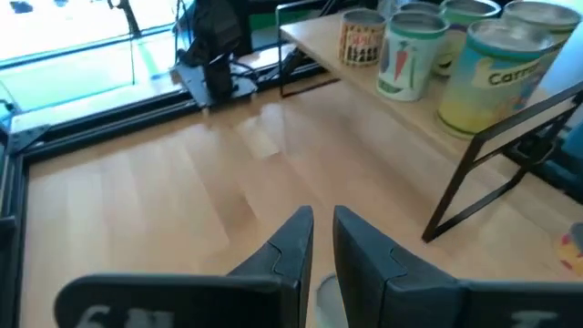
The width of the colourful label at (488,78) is 66 mm.
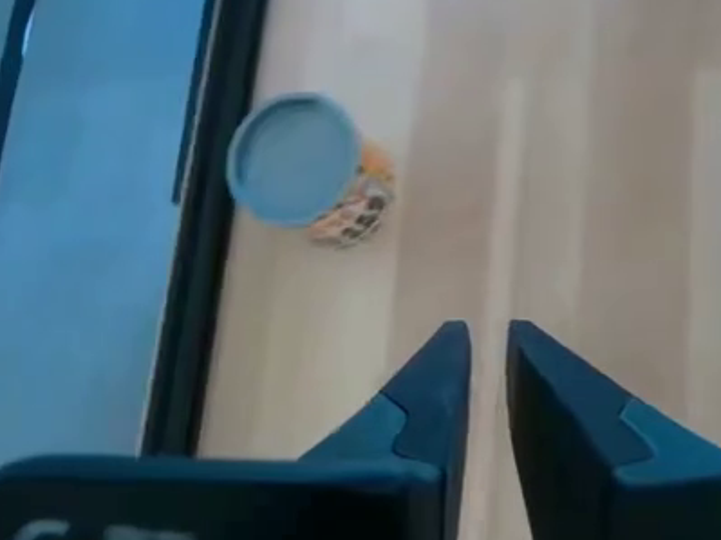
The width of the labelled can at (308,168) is 84 mm.
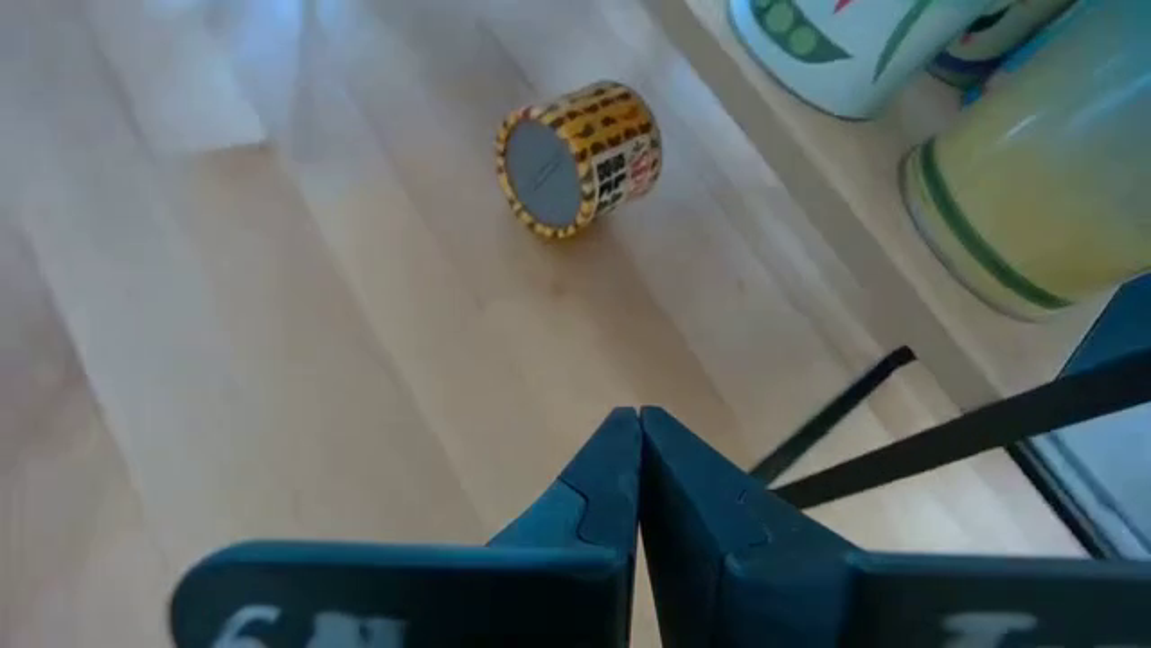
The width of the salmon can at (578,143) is 59 mm.
